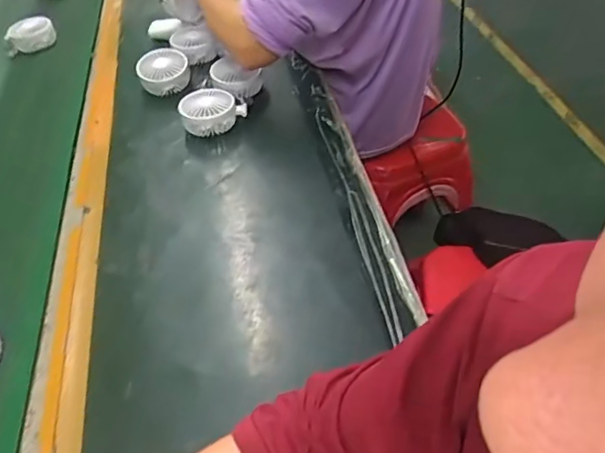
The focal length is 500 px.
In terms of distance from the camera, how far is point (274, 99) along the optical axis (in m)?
0.856

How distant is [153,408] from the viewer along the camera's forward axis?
534 mm

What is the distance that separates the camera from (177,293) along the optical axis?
2.003 ft

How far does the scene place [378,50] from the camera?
85.8 cm

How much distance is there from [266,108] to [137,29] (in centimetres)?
42.4

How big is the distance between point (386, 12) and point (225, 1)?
9.64 inches

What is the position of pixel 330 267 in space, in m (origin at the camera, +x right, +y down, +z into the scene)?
(0.034, 0.050, 0.609)

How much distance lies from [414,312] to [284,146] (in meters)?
0.339

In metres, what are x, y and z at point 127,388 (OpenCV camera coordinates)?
(-0.187, 0.174, 0.538)

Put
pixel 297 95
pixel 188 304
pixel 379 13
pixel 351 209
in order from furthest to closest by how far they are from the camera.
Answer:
pixel 297 95
pixel 379 13
pixel 351 209
pixel 188 304

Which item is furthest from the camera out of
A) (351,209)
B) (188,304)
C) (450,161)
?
(450,161)

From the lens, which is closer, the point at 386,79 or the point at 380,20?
the point at 380,20

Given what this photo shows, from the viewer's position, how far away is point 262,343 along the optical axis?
57.5 centimetres

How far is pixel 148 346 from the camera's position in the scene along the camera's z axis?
0.568 m

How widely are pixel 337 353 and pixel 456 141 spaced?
71.6 cm

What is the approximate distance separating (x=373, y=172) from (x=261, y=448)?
0.772 m

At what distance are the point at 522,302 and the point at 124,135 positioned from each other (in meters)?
0.727

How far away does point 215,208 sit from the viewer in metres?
0.699

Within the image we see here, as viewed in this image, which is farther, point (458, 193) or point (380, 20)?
point (458, 193)

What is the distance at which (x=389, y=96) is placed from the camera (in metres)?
0.972

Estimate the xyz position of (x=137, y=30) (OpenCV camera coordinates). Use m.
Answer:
(-0.345, -0.411, 1.055)

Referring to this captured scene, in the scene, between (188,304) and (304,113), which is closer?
(188,304)

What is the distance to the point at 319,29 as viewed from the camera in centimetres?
74.9
